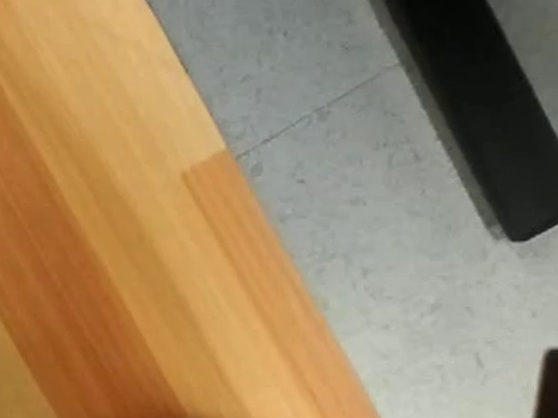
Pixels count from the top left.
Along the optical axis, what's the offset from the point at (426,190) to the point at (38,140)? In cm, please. approximately -66.2 centimeters
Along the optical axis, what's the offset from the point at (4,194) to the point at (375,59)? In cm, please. approximately 66.3 centimeters
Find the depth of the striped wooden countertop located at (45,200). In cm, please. approximately 27.4 centimeters
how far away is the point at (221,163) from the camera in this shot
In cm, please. approximately 28.7 centimeters
